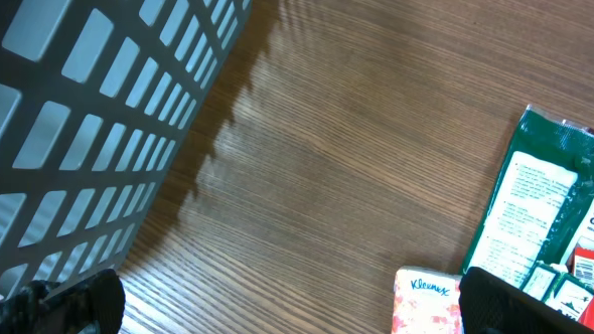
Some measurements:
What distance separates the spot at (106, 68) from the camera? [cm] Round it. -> 15 cm.
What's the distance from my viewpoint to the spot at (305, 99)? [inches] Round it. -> 12 in.
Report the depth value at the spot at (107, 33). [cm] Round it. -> 14 cm.
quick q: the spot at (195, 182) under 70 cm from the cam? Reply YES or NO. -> YES.
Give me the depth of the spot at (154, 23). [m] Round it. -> 0.16 m.
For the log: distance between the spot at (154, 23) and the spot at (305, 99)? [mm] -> 165 mm.
